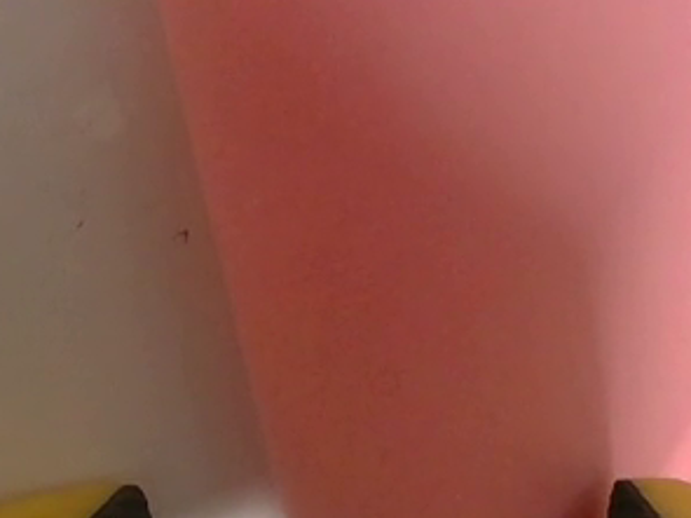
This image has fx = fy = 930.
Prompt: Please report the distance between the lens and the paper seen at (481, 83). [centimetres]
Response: 9.7

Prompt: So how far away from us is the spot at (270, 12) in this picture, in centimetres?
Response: 8.8

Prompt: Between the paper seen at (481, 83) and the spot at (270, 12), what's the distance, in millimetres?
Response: 24

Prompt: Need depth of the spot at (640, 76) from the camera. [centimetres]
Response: 10.6

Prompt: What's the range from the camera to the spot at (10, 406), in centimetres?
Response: 8.8

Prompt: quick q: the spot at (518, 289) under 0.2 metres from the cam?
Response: Yes

